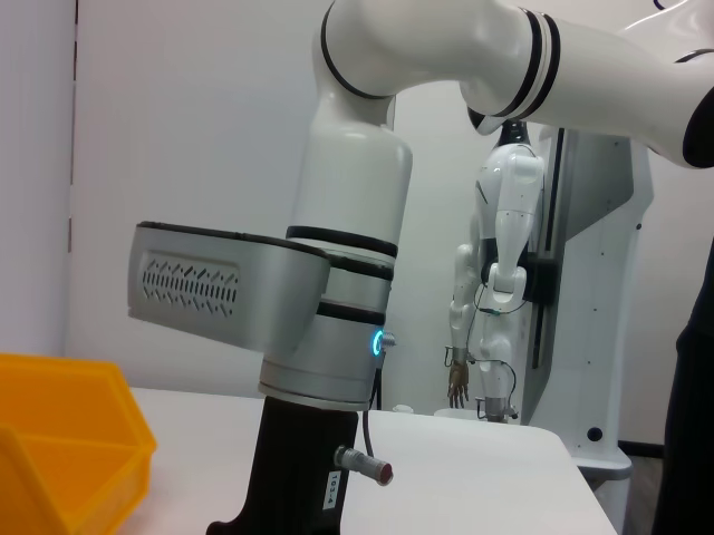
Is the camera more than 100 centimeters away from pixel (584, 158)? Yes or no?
yes

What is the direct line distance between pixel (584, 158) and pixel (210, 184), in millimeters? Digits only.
1428

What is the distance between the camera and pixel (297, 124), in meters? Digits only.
0.833

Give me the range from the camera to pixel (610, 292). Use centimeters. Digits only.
201.1

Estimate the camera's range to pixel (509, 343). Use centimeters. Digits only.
192.1

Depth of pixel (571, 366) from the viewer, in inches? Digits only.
80.8

